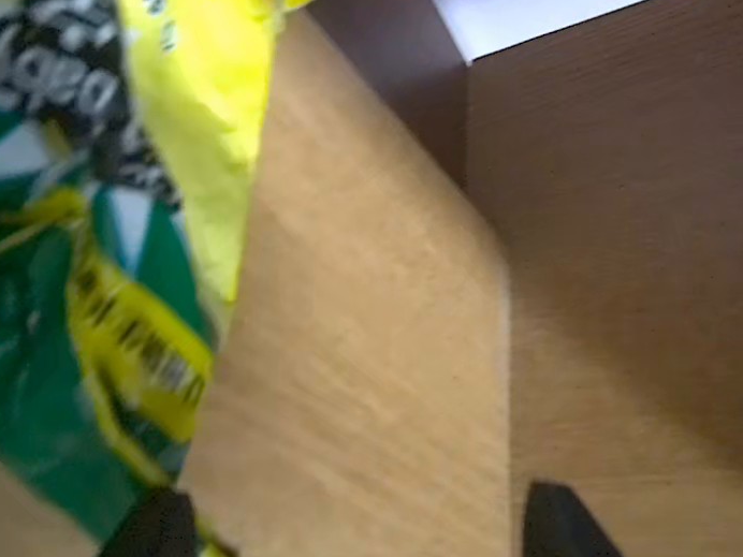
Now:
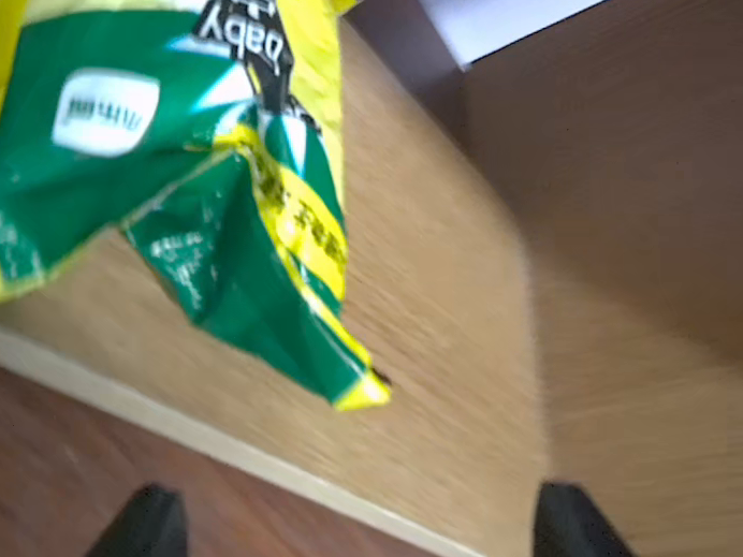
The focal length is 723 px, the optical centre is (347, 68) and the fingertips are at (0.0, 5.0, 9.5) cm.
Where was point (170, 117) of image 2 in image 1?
out of view
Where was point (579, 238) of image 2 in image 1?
[572, 284]
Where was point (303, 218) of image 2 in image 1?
[130, 334]
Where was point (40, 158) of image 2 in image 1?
out of view
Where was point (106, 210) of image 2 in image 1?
out of view
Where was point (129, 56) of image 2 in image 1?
out of view
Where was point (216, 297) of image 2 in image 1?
[13, 424]
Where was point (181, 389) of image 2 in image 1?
out of view
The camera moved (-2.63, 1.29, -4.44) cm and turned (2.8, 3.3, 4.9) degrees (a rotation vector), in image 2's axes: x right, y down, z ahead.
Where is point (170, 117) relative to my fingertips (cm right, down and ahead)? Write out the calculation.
Same point in image 1: out of view, so can't triangulate
Depth by eye ≈ 12.1 cm
Right of the camera = (x - centre x) × depth / focal length = (170 - 347) × 12.1 / 723 = -3.0 cm
Down from the camera = (y - centre y) × depth / focal length = (117 - 68) × 12.1 / 723 = 0.8 cm
From the fingertips = (right, down, depth) - fingertips = (-3.0, 0.8, 12.1) - (0.0, 5.0, 9.5) = (-3.0, -4.2, 2.6) cm
Between the fingers? no
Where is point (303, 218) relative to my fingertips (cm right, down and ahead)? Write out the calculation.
Same point in image 1: (130, 334)
Lens distortion: small
Without the rotation = (130, 334) rotated by (-2.8, -3.3, -4.9) degrees = (105, 401)
Parallax in x = 105 - 303 = -198 px
Pixels from centre = 105 - 347 = -242 px
Depth = (focal length × move right - pixels from centre × move ahead) / parallax = (723 × (-2.63) - (-242) × (-4.44)) / (-198) = (-1901.49 - 1074.48) / (-198) = -2975.97 / (-198) = 15.0 cm
Right of the camera ≈ -0.9 cm
Down from the camera ≈ 2.9 cm
From the fingertips = (right, down, depth) - fingertips = (-0.9, 2.9, 15.0) - (0.0, 5.0, 9.5) = (-0.9, -2.1, 5.5) cm
Between the fingers? no
